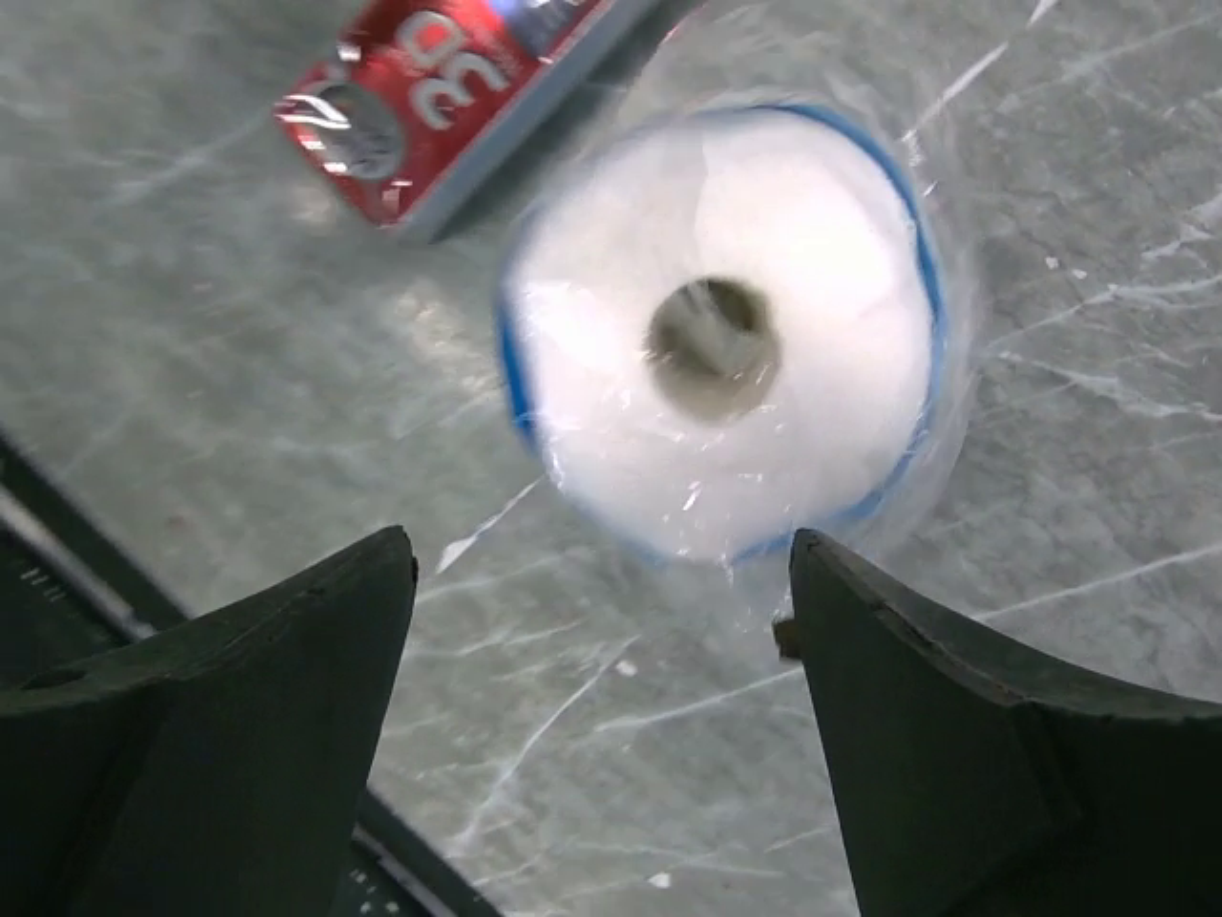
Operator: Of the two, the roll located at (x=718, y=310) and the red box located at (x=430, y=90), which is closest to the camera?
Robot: The roll
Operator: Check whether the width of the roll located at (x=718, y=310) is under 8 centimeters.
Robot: No
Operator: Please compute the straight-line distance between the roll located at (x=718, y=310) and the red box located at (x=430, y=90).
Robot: 5.2 inches
